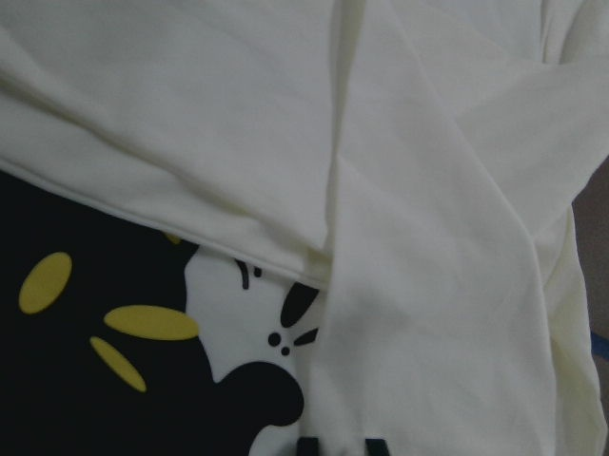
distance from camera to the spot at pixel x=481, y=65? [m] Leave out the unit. 0.227
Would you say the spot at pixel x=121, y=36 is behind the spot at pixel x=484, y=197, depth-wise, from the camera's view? Nope.
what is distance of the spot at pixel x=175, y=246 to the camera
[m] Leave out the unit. 0.149
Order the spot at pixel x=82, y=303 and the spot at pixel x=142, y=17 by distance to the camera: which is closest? spot at pixel x=82, y=303
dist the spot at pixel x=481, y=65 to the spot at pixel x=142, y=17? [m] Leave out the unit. 0.165
